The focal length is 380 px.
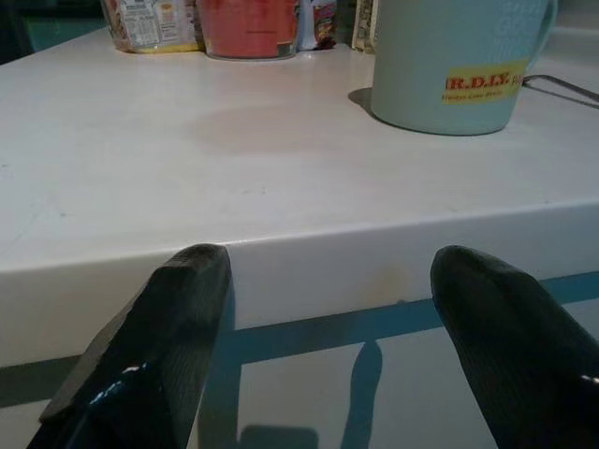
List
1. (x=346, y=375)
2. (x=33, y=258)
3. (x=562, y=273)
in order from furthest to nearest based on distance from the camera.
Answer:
1. (x=346, y=375)
2. (x=562, y=273)
3. (x=33, y=258)

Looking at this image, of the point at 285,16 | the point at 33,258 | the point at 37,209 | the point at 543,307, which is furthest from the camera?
the point at 285,16

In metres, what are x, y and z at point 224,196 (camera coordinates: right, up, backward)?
(-0.027, 0.008, -0.131)

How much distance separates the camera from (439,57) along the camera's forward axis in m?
0.18

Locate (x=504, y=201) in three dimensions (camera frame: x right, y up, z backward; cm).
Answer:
(7.1, 0.6, -13.1)

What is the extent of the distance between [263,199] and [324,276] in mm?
34

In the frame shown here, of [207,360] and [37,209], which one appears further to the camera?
[37,209]

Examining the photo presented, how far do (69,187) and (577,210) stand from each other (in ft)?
0.60

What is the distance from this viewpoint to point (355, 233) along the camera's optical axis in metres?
0.11

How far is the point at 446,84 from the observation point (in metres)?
0.18

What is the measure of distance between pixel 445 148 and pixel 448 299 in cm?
10.5

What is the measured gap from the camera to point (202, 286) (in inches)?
3.24

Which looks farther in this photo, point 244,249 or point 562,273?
point 562,273

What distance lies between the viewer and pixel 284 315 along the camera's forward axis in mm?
119

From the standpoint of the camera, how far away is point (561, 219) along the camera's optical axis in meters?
0.13

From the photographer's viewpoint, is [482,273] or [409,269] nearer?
[482,273]

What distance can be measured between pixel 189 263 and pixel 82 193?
0.07 meters

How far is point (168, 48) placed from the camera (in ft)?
1.52

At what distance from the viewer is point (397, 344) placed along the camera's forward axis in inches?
6.71

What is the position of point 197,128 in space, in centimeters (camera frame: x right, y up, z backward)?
(-5.5, 4.8, -19.7)

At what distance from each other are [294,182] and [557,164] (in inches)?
4.54

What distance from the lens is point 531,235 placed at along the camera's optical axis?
0.435ft
